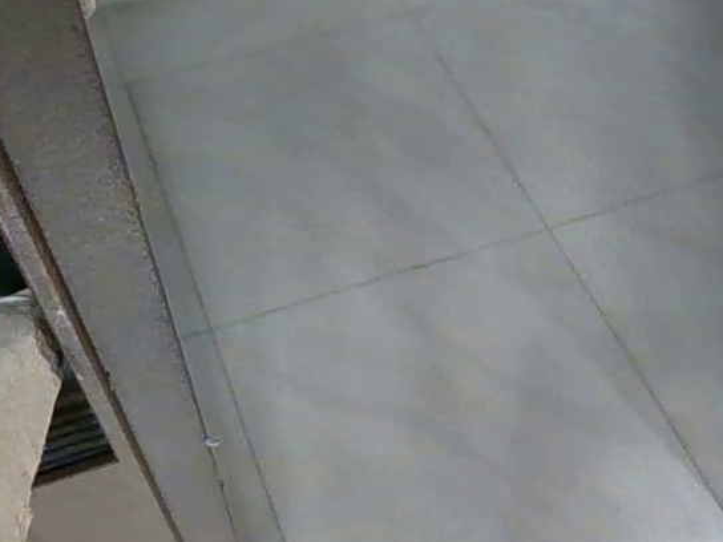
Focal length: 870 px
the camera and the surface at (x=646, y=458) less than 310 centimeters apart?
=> yes
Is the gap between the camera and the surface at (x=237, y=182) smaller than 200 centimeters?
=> yes
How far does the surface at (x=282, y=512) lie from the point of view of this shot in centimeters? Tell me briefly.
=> In this image, the depth of the surface at (x=282, y=512) is roughly 116 centimeters.
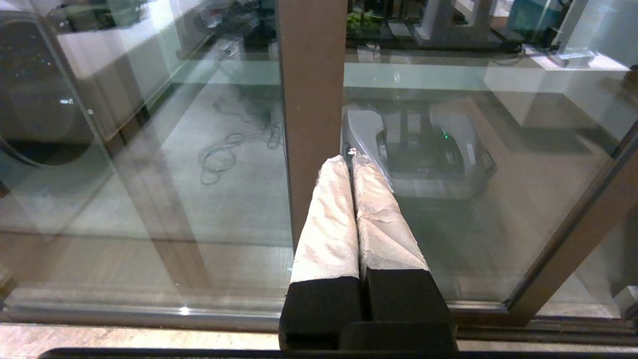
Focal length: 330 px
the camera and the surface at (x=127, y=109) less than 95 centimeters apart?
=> yes
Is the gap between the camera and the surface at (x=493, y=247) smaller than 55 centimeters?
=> no
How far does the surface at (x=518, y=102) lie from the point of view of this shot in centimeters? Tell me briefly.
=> In this image, the depth of the surface at (x=518, y=102) is roughly 51 centimeters.
